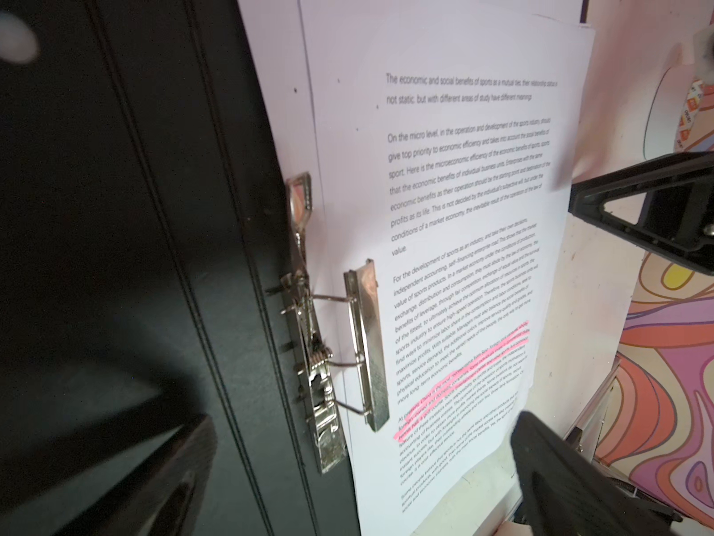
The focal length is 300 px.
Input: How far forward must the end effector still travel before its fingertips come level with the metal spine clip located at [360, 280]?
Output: approx. 1.0 in
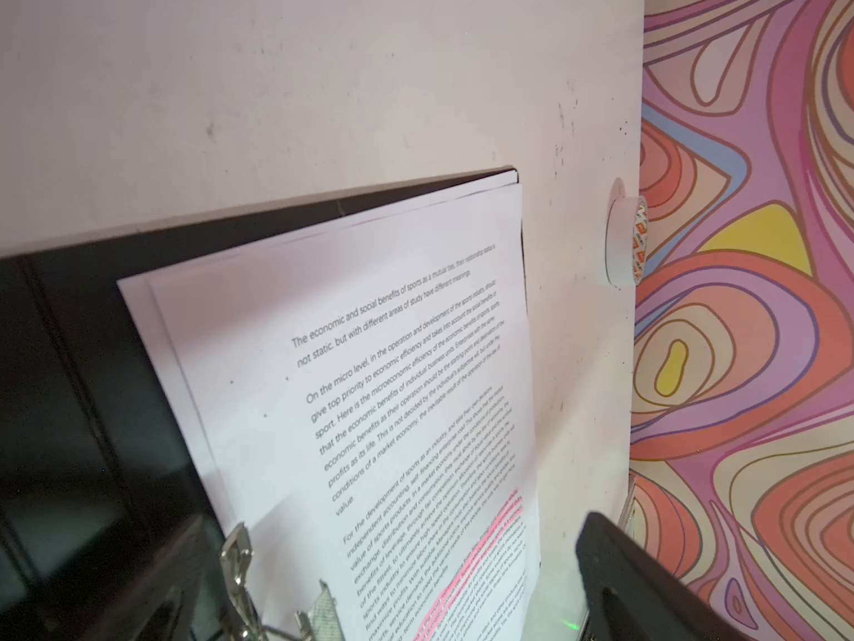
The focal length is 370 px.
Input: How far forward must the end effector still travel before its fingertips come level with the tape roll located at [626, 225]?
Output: approx. 13.1 in
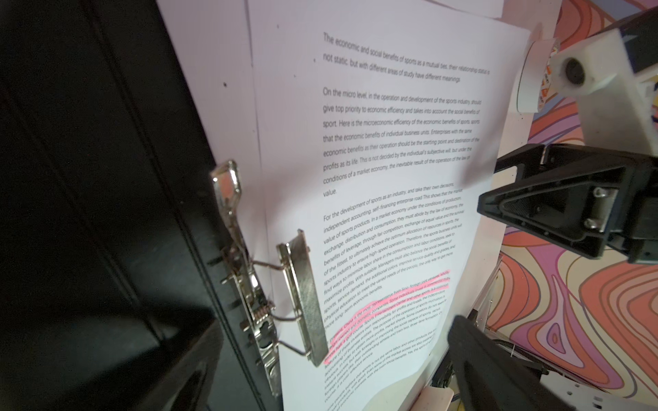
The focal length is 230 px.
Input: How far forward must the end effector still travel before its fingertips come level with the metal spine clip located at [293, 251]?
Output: approx. 0.3 in
